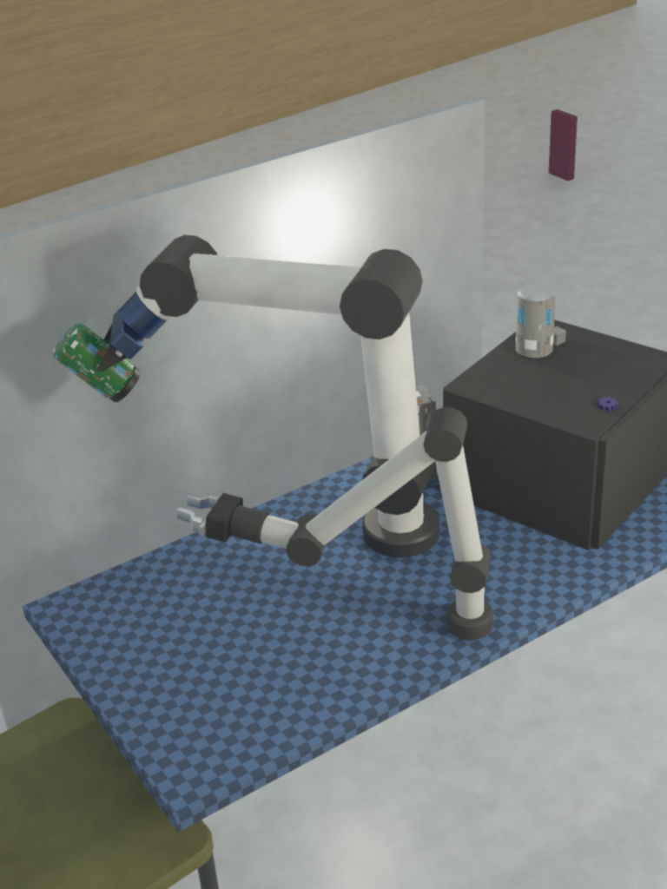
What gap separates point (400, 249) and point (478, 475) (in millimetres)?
666

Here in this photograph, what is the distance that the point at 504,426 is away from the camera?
214.0 centimetres

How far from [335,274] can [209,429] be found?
2.409ft

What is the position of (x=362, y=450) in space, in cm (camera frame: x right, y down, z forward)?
(6.7, 1.3, 289.3)

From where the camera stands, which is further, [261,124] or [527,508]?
[261,124]

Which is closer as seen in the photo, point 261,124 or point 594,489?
point 594,489

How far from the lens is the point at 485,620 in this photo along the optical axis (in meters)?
1.97

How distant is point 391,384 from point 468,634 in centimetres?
41.2

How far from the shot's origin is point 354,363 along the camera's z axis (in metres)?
2.76

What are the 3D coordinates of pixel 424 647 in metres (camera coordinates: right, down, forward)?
(0.142, 0.318, 1.977)

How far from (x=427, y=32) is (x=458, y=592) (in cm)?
498.8

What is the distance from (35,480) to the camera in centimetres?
242.8

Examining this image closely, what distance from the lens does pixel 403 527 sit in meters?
2.16

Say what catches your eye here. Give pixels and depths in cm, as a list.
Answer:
- cube (558, 336): 228.8 cm
- jar (87, 359): 217.2 cm

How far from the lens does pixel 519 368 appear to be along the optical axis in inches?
88.01

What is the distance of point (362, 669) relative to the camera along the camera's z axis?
1943mm

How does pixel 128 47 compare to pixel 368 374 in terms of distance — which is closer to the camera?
pixel 368 374

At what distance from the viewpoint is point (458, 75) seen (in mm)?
6391
